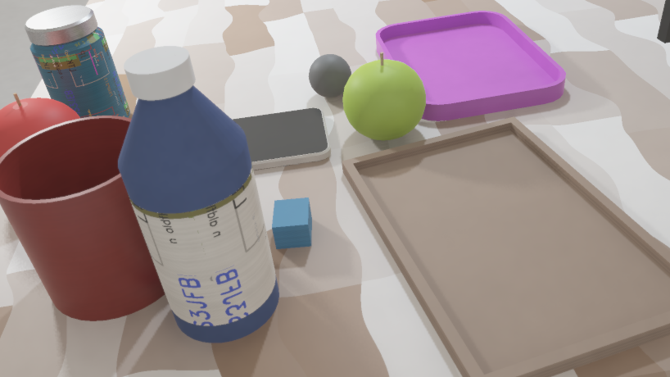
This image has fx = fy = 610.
[INFO] the jar at (76, 61) compared to the block at (291, 223), nearer: The block
[INFO] the tray at (473, 64) behind the point at (82, 207) (depth): 26.8 cm
[INFO] straight-line distance the tray at (473, 64) to the block at (291, 223): 29.0 cm
[INFO] straight-line distance the jar at (76, 61) to the point at (84, 183): 14.7 cm
[INFO] the point at (129, 61) distance from lens: 28.3 cm
